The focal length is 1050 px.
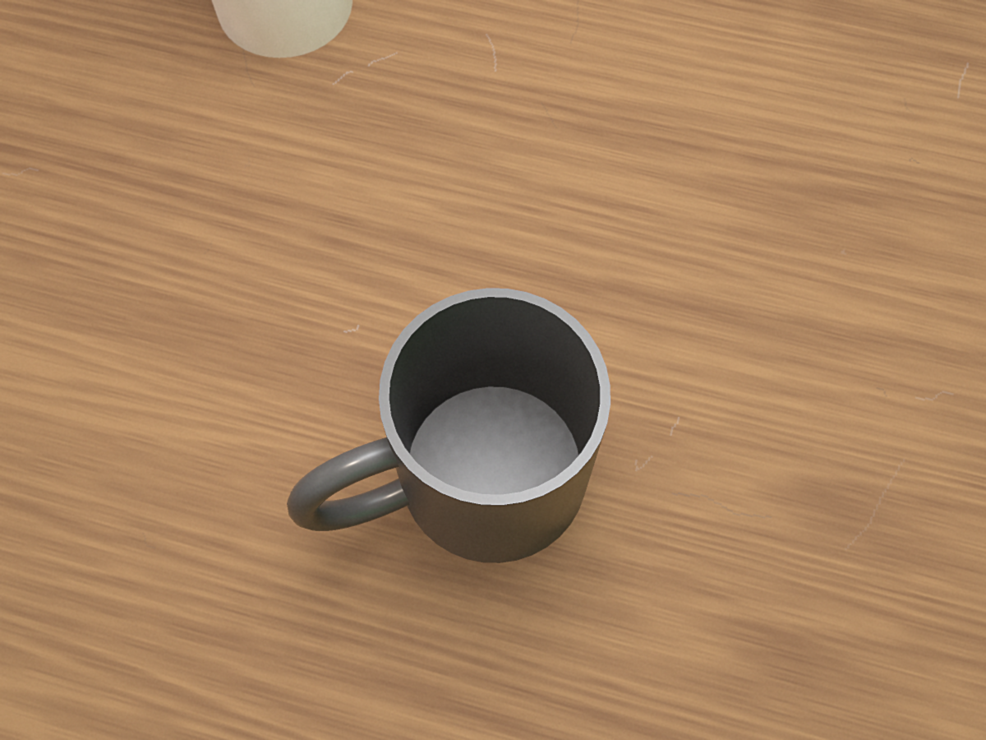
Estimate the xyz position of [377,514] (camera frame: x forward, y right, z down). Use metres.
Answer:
(0.356, -0.039, 0.049)

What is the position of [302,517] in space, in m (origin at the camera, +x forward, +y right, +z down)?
(0.324, -0.059, 0.046)

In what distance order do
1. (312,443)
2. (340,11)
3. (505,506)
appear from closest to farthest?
(505,506) → (312,443) → (340,11)

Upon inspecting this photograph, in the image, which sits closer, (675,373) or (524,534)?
(524,534)

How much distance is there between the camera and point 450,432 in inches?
15.17

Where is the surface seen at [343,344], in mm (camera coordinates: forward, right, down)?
(403, -57, -10)

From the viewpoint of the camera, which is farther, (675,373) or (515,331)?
(675,373)

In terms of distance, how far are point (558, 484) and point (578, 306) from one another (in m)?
0.125

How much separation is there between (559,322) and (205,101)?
21.4 cm

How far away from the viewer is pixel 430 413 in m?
0.387

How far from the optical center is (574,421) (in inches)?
14.63

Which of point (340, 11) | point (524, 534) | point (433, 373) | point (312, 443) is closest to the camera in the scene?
point (524, 534)

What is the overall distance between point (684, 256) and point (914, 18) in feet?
0.531

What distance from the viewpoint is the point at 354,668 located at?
1.173ft

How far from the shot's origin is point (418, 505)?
0.337 m

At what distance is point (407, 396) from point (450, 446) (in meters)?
0.043

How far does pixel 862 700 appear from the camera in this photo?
0.354 metres

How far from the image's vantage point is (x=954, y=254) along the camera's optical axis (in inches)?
16.46

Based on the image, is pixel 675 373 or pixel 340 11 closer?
pixel 675 373

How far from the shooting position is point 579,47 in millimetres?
456

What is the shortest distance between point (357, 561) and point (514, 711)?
0.247 ft

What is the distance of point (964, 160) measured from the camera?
0.435 meters

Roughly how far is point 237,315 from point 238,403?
0.120 feet
